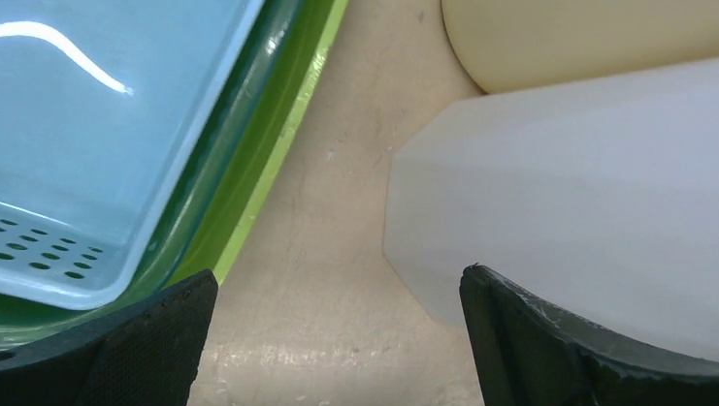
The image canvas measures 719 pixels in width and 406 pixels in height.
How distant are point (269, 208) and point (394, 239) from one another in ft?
0.355

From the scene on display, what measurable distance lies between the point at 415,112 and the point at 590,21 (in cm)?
15.1

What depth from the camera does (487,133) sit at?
0.916 ft

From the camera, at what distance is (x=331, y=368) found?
1.147 feet

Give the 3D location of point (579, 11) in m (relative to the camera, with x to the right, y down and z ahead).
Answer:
(0.152, -0.132, 0.283)

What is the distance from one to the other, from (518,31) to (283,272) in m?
0.270

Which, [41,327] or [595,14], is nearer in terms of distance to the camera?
[41,327]

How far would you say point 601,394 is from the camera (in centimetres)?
6.5

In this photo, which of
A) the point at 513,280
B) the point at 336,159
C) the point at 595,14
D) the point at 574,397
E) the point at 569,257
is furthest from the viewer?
the point at 336,159

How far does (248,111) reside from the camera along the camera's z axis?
0.231m

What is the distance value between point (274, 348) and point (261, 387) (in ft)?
0.103

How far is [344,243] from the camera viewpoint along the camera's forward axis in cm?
35.4

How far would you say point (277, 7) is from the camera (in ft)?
0.772

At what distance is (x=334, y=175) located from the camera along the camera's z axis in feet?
1.151

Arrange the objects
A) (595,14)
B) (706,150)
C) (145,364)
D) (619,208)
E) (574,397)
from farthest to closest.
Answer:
(595,14), (619,208), (706,150), (145,364), (574,397)

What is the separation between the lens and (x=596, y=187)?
19.9cm

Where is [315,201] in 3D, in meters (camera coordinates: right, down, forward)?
(-0.036, -0.001, 0.344)

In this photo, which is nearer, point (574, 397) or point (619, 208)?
point (574, 397)

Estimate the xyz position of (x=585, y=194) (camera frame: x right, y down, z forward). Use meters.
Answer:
(0.112, -0.004, 0.204)

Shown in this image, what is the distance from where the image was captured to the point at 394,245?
35.8cm

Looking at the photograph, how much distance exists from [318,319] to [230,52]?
22.1 centimetres

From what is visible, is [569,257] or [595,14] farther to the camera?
[595,14]

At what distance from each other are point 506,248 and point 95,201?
256mm
